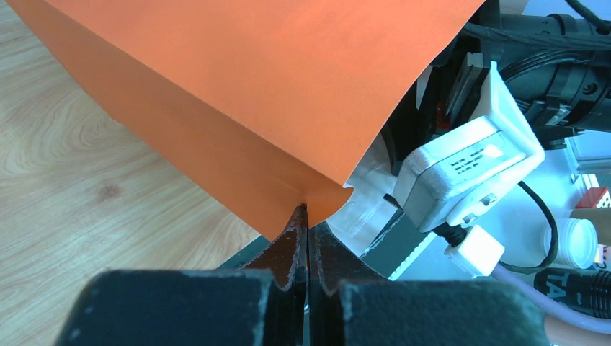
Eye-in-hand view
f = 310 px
**Question:** What is the distance between the camera and the orange paper bag seen at 238,94? Reply in plain English.
**Answer:** Judging by eye, the orange paper bag seen at 238,94 is 3.7 inches from the camera.

**Question:** Could you check if the surface at 302,133 is closer to the camera than 2 inches?
**Answer:** No

**Question:** How far is the surface at 228,173 from where the picture was taken? Reply in plain English.
**Answer:** Relative to the camera, the surface at 228,173 sits at a depth of 5.5 inches.

**Question:** Not the pixel distance, the real one: how far is the surface at 302,133 from the orange paper bag seen at 238,94? Reply in plain English.
**Answer:** The real-world distance between the surface at 302,133 and the orange paper bag seen at 238,94 is approximately 1.0 inches.

**Question:** Can you tell if the surface at 183,24 is closer to the camera than the surface at 86,136?
**Answer:** Yes

